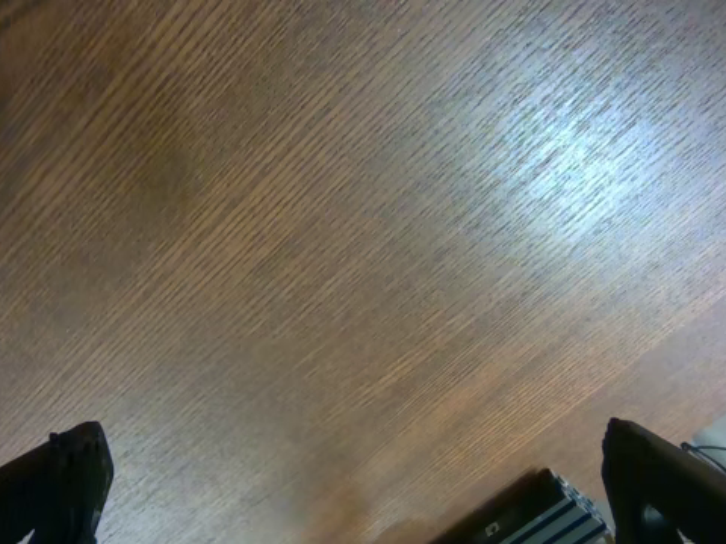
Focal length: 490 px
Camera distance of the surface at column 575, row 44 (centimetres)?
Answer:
17.8 centimeters
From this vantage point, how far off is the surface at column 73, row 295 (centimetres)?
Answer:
18.7 centimeters
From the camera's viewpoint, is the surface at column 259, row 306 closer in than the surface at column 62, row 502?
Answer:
No
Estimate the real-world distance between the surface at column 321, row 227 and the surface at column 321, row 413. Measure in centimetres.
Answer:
10.1 centimeters
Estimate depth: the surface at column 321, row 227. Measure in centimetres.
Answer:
19.3 centimeters
